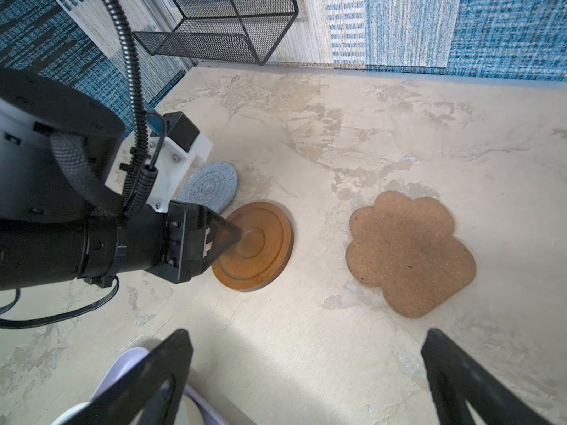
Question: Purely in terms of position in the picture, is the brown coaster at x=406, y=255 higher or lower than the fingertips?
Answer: Higher

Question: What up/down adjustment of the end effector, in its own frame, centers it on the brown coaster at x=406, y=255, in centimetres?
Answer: 6.1cm down

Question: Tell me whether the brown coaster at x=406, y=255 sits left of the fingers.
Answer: No

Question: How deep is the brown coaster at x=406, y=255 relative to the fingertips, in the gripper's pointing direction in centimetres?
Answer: 13.4cm

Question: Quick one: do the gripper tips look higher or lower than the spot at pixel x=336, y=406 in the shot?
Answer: Higher

